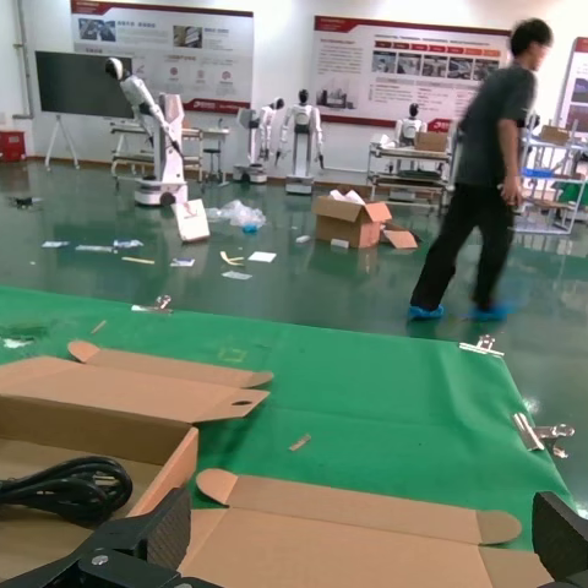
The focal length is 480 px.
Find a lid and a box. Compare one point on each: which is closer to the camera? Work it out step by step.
Lid: at (83, 352), depth: about 70.4 cm
Box: at (128, 407), depth: about 51.1 cm
Depths: 51.1 < 70.4
Answer: box
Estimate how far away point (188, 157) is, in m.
6.116
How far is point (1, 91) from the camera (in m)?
6.049
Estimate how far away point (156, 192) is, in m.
5.534
